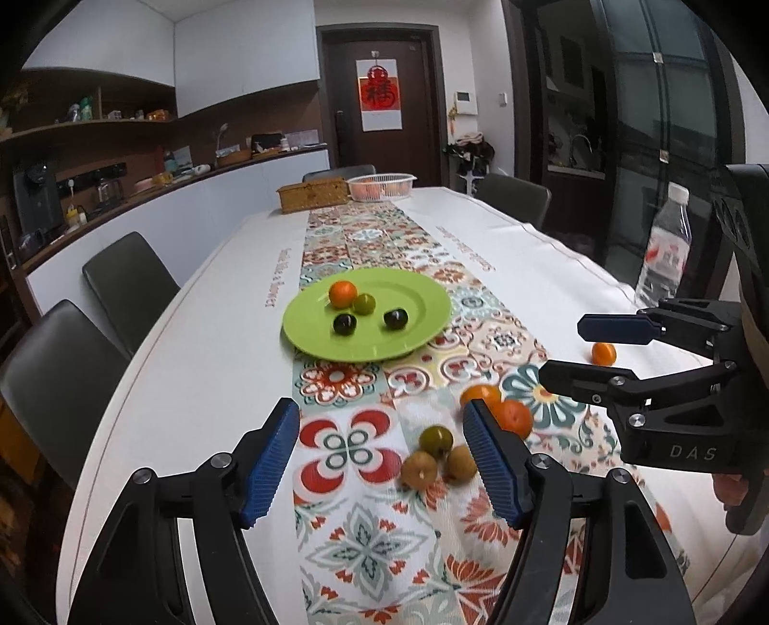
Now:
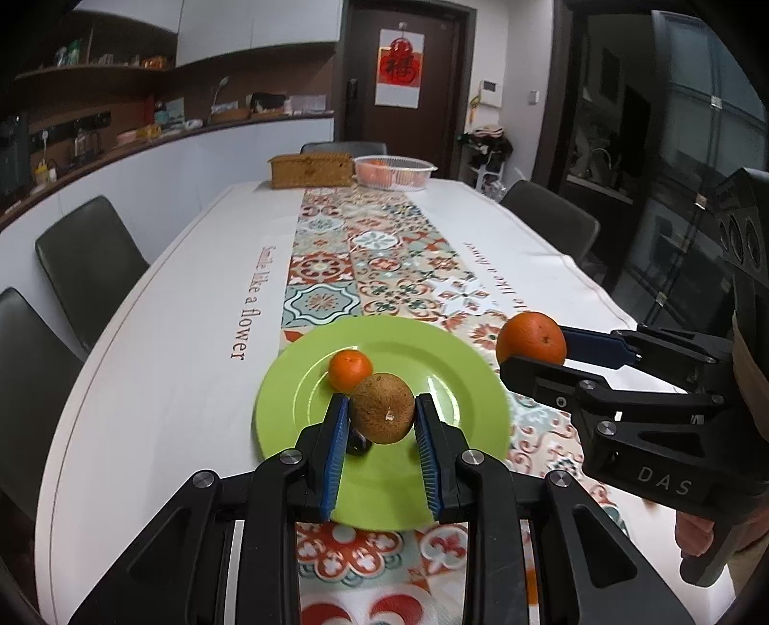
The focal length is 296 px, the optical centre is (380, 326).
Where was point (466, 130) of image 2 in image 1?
[450, 141]
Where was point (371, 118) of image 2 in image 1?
[361, 145]
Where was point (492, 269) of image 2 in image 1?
[455, 239]
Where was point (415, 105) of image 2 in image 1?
[399, 126]
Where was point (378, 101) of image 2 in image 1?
[365, 128]
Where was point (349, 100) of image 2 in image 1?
[339, 130]
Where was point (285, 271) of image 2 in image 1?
[299, 260]
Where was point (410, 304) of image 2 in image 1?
[388, 265]
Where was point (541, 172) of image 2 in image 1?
[522, 168]
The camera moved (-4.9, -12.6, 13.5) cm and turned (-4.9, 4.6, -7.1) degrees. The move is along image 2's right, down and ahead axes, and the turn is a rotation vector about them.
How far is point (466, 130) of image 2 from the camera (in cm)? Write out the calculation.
In image 1: (450, 141)
Lens distortion: too large to triangulate
Depth: about 177.9 cm
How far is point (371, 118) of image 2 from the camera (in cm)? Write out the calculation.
In image 1: (361, 145)
Lens distortion: too large to triangulate
Depth: about 179.6 cm
